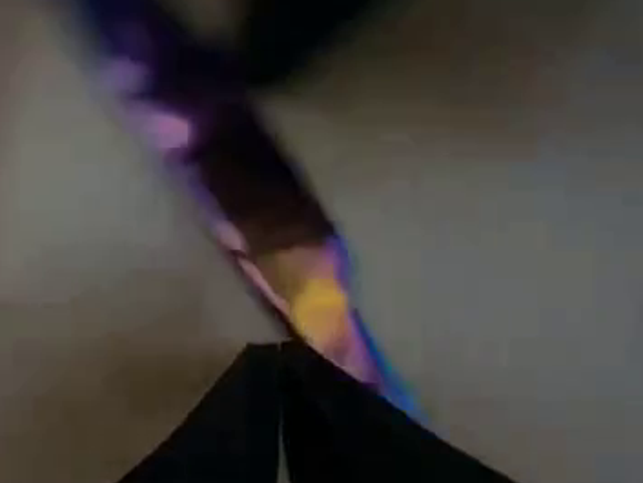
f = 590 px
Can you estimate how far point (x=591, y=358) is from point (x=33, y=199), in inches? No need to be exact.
4 inches
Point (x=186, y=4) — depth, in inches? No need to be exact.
4 inches
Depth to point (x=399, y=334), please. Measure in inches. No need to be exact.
4 inches
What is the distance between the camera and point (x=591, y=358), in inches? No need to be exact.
5 inches
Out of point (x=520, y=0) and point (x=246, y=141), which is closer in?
point (x=246, y=141)
